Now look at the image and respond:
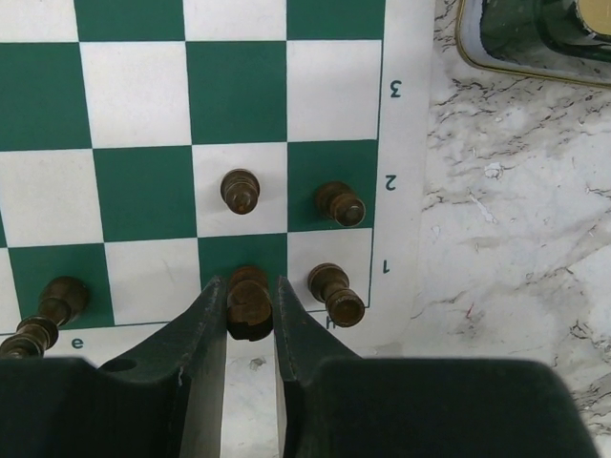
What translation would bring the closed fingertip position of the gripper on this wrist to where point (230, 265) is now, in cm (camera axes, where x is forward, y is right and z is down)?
(2.3, -1.2, -0.5)

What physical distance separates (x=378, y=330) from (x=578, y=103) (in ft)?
0.425

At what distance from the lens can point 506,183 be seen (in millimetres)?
188

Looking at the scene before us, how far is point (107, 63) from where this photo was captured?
0.142 m

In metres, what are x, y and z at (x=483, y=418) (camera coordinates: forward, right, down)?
(0.033, 0.014, 0.015)

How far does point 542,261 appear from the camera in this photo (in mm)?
203

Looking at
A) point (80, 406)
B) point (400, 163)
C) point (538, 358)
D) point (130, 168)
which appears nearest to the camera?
point (80, 406)

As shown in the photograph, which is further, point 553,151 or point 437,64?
point 553,151

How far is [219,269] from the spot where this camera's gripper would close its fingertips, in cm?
2.8

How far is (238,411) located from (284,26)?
0.549ft

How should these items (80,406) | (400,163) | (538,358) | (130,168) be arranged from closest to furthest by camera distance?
(80,406), (130,168), (400,163), (538,358)

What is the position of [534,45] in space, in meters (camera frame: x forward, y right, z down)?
(0.134, 0.070, -0.057)

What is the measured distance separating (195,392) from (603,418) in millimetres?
257

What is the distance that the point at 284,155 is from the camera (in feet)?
0.536

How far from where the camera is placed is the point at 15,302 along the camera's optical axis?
0.515 feet

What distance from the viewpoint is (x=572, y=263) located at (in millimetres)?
206

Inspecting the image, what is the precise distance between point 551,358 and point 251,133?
189 mm

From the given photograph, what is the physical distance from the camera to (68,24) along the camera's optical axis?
136 millimetres

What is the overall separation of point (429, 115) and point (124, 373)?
5.95 inches

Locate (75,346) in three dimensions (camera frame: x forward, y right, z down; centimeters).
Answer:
(16.7, -9.8, 5.0)

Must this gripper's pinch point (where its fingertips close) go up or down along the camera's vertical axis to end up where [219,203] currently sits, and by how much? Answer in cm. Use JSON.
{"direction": "up", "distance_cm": 3.1}

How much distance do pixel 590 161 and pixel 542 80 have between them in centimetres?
4.5

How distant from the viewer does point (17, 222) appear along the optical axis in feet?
0.489

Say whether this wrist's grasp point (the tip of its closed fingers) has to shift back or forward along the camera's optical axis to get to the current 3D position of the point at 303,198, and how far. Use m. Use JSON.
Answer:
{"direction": "forward", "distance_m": 0.022}

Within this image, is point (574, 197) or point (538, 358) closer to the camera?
point (574, 197)

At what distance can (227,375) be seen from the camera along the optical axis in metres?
0.186
